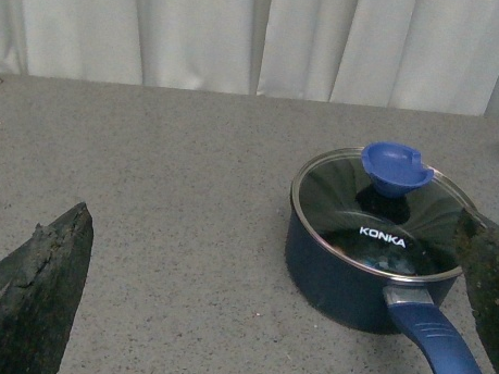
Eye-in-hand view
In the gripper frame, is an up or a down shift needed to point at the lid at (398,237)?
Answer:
You'd move down.
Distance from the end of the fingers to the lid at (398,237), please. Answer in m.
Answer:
Approximately 0.298 m.
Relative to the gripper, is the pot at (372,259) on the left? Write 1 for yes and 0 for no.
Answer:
0
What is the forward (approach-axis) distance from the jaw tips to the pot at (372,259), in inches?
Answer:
The pot at (372,259) is 6.7 in ahead.
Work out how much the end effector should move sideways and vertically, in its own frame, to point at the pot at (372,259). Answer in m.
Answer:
The gripper should go 0.102 m right and 0.184 m down.
